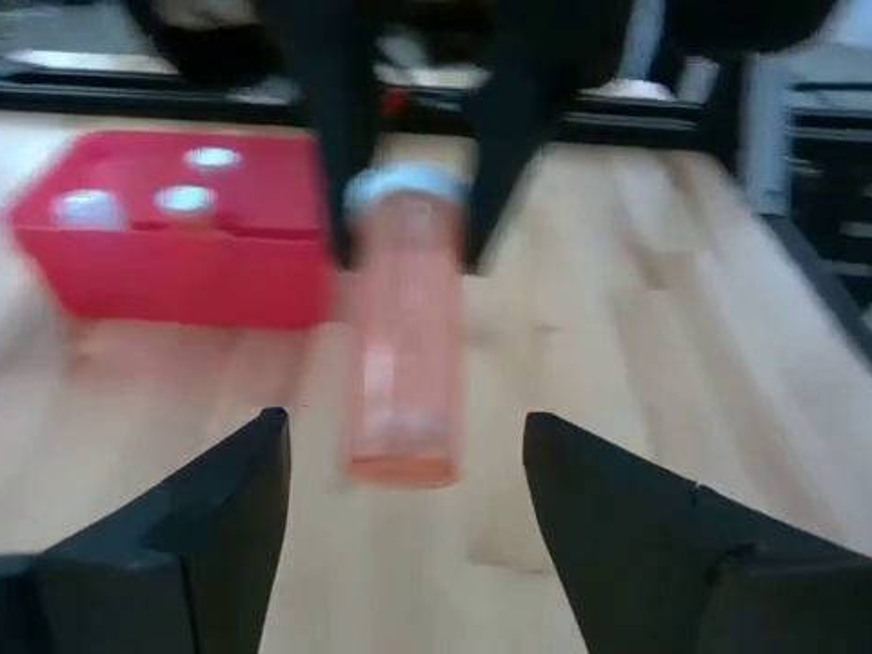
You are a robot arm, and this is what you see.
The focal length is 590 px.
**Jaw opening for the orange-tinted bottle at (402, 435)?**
2.0 cm

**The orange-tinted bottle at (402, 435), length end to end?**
close to 6.3 cm

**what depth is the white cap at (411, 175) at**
Depth: 11.9 cm.

